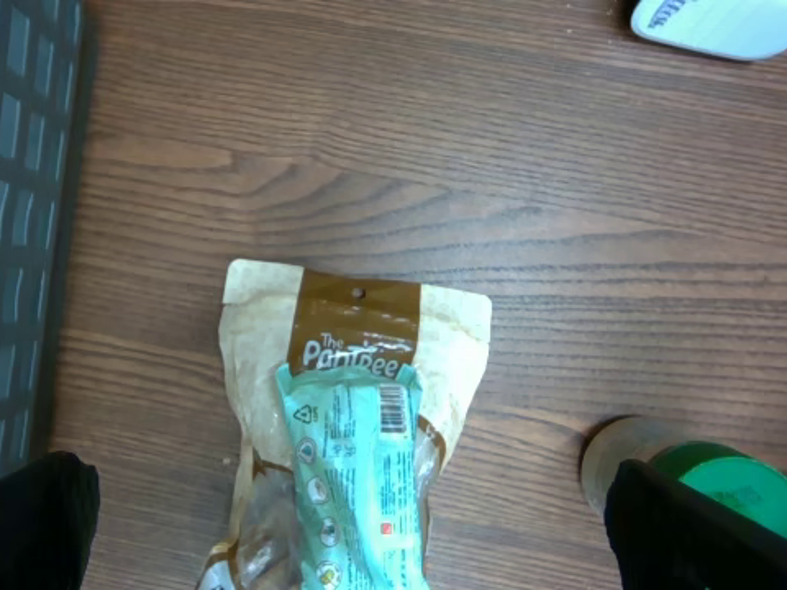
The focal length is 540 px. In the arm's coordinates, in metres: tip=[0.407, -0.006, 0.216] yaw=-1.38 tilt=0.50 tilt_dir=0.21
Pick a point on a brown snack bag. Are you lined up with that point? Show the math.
Brown snack bag: at (313, 320)
Where the gripper would land: (346, 375)
Offset right in the image ≈ -0.019 m
Offset up in the image ≈ 0.028 m
Image right, in the arm's axes = (cos(yaw), sin(yaw)) = (cos(-1.38), sin(-1.38)) = (0.190, -0.982)
Image up, in the arm's axes = (-sin(yaw), cos(yaw)) = (0.982, 0.190)
Move = offset right × image right + offset up × image up = -0.019 × (0.190, -0.982) + 0.028 × (0.982, 0.190) = (0.024, 0.024) m
New position = tip + move = (0.407, -0.006) + (0.024, 0.024) = (0.431, 0.018) m
Distance to move = √(0.024² + 0.024²) = 0.034 m
Lined up (within 0.02 m)? 0.034 ≥ 0.02, so no
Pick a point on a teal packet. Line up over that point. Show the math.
Teal packet: at (350, 407)
Where the gripper would land: (346, 375)
Offset right in the image ≈ 0.001 m
Offset up in the image ≈ -0.015 m
Image right, in the arm's axes = (cos(yaw), sin(yaw)) = (cos(-1.38), sin(-1.38)) = (0.190, -0.982)
Image up, in the arm's axes = (-sin(yaw), cos(yaw)) = (0.982, 0.190)
Move = offset right × image right + offset up × image up = 0.001 × (0.190, -0.982) + (-0.015) × (0.982, 0.190) = (-0.015, -0.004) m
New position = tip + move = (0.407, -0.006) + (-0.015, -0.004) = (0.392, -0.010) m
Distance to move = √((-0.015)² + (-0.004)²) = 0.016 m
Already lined up (within 0.02 m)? 0.016 < 0.02, so yes
